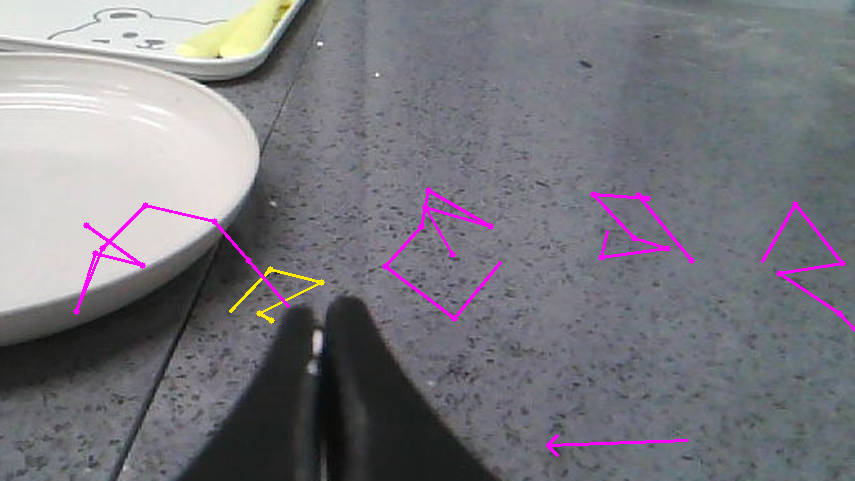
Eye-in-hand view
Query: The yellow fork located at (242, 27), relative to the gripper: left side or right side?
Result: left
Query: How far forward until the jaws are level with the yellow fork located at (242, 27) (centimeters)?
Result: 37.6 cm more.
